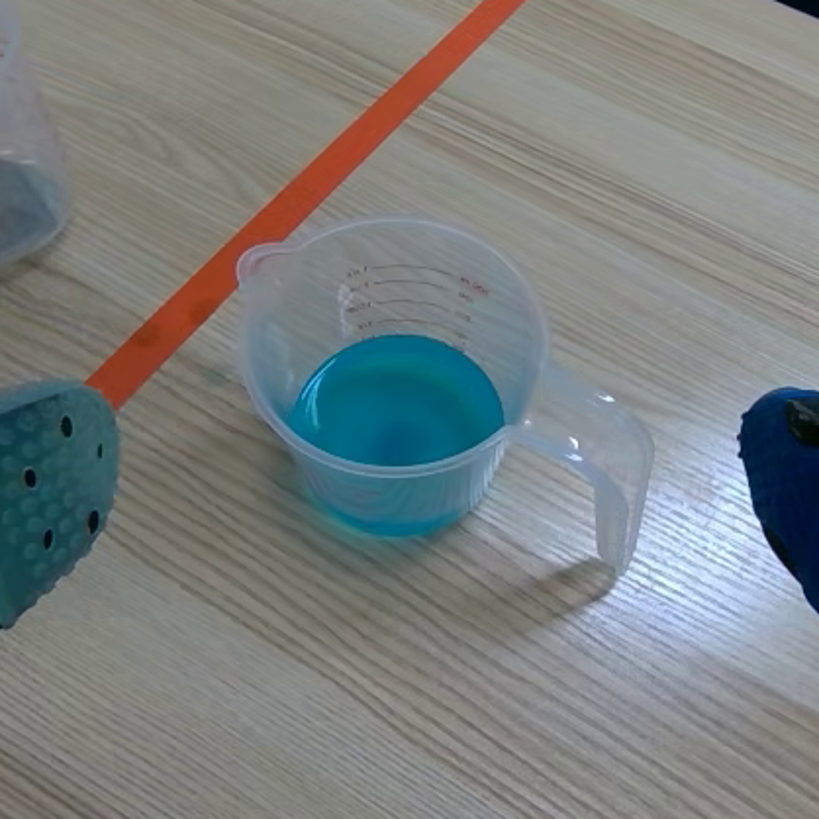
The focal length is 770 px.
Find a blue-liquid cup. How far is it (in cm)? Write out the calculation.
Position in the image: (365, 279)
Edges: (416, 532), (467, 233)
Size in pixels = sqrt((467 - 416)^2 + (532 - 233)^2) = 303 px
Real size ≈ 10.9 cm
Distance from the camera = focal length * real size / size in pixels = 770 * 10.9 / 303 = 27.7 cm
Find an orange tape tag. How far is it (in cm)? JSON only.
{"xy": [126, 371], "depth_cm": 31.5}
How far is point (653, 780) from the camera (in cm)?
26.1
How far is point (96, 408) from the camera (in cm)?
10.3
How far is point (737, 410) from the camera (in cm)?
33.7
